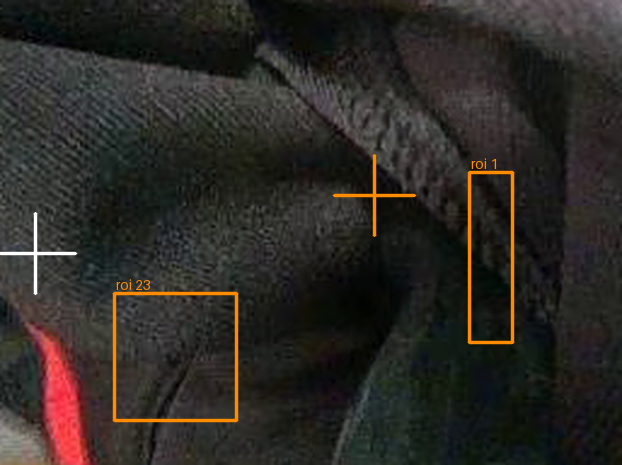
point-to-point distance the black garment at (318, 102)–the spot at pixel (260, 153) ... 6 millimetres
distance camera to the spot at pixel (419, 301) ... 73 millimetres
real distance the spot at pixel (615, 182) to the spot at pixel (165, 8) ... 35 millimetres
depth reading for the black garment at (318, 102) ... 73 millimetres
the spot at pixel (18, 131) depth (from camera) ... 71 millimetres
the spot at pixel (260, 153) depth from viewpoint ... 75 millimetres
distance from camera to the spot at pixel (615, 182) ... 57 millimetres
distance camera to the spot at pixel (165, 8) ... 73 millimetres
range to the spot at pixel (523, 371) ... 63 millimetres
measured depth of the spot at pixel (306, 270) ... 80 millimetres
